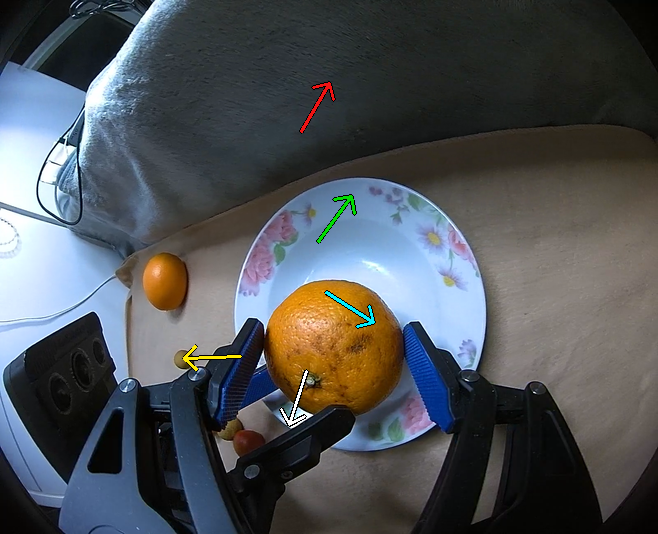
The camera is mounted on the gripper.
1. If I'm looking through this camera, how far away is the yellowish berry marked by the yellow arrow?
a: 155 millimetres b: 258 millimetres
b
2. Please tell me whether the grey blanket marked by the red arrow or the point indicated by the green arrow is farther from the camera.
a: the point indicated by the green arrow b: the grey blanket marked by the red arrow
a
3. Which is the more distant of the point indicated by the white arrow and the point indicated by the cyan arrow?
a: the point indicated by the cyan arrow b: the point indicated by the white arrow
b
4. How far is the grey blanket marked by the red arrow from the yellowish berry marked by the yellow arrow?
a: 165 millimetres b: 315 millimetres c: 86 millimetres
b
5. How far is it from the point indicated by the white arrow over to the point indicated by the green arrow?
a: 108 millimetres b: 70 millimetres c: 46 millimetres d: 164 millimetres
d
